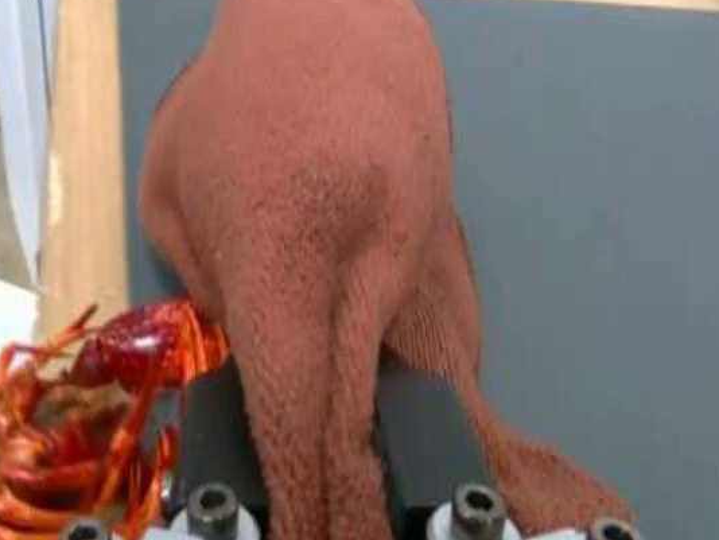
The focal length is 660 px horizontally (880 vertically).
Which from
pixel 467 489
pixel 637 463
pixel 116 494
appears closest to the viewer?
pixel 467 489

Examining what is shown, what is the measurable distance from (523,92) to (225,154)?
222mm

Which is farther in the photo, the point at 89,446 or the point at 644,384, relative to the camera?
the point at 644,384

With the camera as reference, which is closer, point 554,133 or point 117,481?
point 117,481

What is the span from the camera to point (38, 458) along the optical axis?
12.3 centimetres

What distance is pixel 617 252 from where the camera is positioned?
0.259 m

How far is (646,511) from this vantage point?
0.187m

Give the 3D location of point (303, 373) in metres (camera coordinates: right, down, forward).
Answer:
(-0.009, 0.013, 0.106)

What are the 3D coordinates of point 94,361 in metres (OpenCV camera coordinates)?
(-0.058, 0.015, 0.136)

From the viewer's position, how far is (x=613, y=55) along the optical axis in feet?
1.215

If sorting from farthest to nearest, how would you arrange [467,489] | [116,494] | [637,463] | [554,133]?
[554,133] → [637,463] → [116,494] → [467,489]

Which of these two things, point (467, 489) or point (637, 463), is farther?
point (637, 463)

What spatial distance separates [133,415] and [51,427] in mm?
17

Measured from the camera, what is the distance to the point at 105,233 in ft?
0.685

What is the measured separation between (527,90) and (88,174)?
0.203m

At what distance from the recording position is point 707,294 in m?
0.255

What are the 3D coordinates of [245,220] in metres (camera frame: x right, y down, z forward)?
(-0.021, -0.007, 0.121)

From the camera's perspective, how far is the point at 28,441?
124mm

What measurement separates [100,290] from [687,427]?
0.589ft

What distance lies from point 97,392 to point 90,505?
20mm

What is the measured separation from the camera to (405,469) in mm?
99

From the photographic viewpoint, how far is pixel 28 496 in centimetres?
12.0
